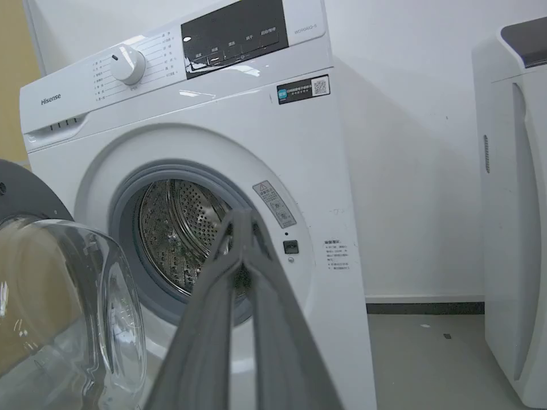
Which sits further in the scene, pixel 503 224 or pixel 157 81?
pixel 503 224

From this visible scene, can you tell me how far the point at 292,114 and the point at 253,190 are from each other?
12.7cm

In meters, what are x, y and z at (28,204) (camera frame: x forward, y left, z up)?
(0.324, 0.318, 0.000)

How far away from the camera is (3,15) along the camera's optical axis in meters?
0.688

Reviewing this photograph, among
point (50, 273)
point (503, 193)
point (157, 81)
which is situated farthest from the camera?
point (503, 193)

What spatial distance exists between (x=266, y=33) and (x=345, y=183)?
225 mm

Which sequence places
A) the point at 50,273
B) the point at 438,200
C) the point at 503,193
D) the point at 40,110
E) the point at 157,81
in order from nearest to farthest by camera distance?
the point at 50,273
the point at 157,81
the point at 40,110
the point at 503,193
the point at 438,200

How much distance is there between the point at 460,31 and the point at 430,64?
9.4cm

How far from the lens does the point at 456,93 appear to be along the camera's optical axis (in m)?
0.777

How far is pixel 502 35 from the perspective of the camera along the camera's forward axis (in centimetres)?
50.5

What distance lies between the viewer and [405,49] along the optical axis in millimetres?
766

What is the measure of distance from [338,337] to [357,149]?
0.571 metres

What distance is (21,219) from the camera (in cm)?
29.9

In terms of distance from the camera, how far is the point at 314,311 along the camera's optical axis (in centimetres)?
45.6

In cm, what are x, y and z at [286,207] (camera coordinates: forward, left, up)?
(43.4, -1.9, -0.4)

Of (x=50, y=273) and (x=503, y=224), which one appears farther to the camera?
(x=503, y=224)

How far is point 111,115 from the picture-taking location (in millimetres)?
453

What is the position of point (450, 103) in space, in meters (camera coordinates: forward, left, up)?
(0.785, -0.464, 0.268)

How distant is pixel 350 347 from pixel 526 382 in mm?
441

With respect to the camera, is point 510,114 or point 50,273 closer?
point 50,273

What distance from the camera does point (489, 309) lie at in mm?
737

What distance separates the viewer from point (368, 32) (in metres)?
0.767

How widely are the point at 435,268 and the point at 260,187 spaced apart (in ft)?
2.401
